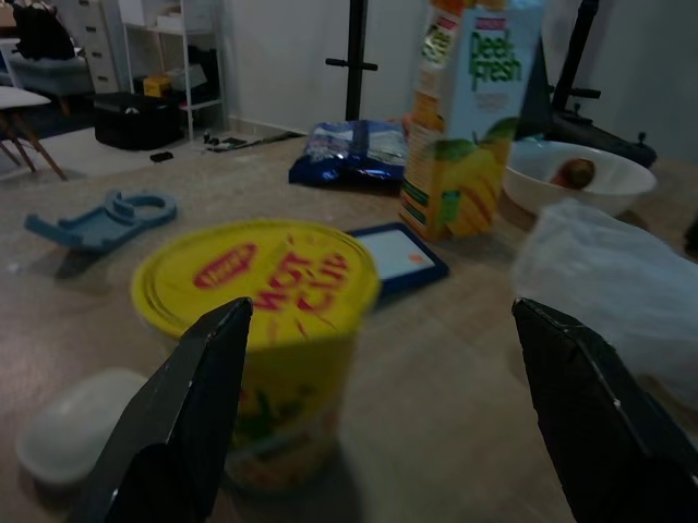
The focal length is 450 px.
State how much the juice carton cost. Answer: The photo doesn't show a price for the carton, so I can't tell what it cost.
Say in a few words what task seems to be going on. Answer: Possibly reaching to grasp a yellow-lidded tub
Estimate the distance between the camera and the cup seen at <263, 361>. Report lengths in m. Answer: 0.143 m
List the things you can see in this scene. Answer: There is a yellow-lidded Hot Cup tub, a juice carton, a blue packet, a white bowl with something brown in it, a crumpled whitish plastic bag, a blue-grey plastic piece, a dark blue-edged card-like item, a smooth white object, and black gripper fingers, with shelves and a black bag in the background.
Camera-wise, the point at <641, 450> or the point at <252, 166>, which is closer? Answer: the point at <641, 450>
